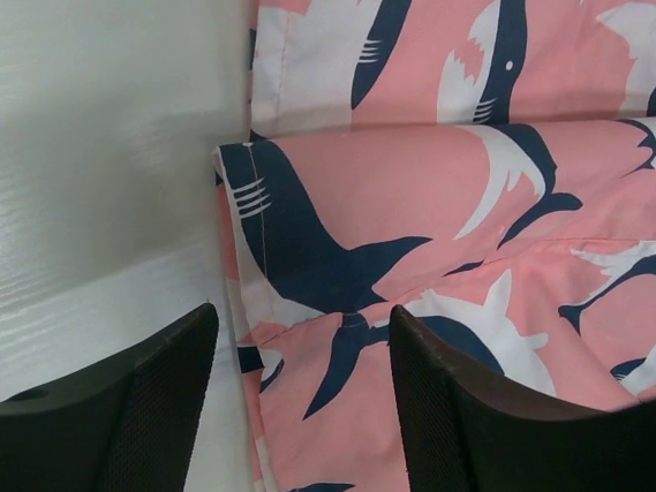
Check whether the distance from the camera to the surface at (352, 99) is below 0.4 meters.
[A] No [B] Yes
[B] Yes
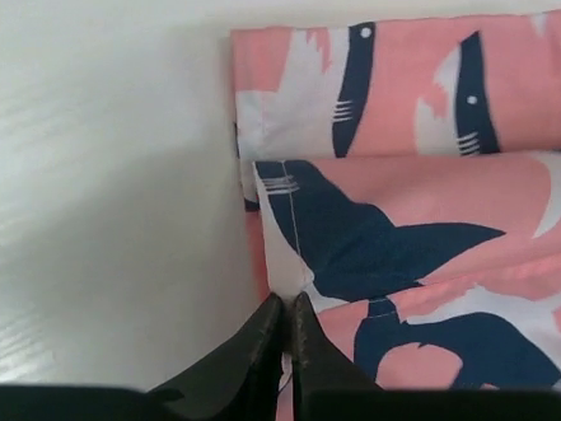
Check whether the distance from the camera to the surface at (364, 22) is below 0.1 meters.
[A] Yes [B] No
[B] No
